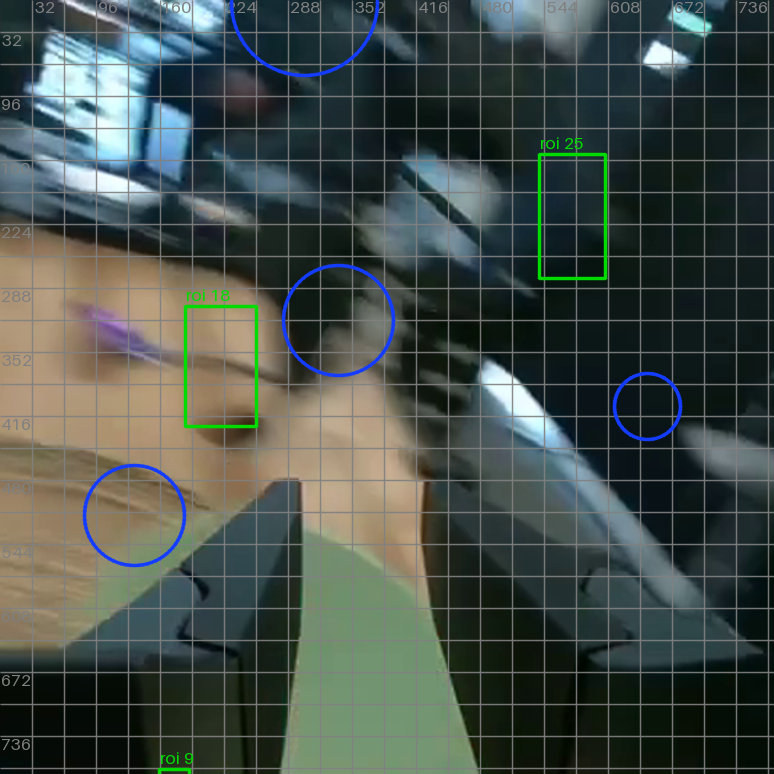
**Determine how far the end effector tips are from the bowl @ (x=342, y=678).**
About 8.0 inches

